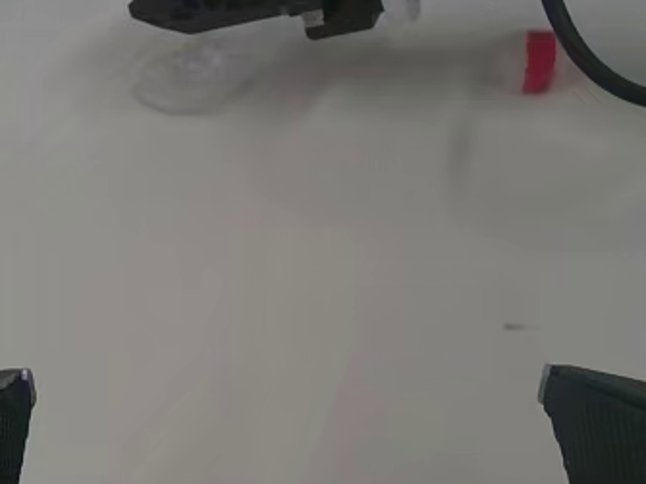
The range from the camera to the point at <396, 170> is 30 cm.
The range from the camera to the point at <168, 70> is 38 cm.
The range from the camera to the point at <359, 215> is 28 cm.
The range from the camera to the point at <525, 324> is 24 cm.
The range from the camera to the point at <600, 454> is 9 cm.
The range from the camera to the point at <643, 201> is 28 cm.
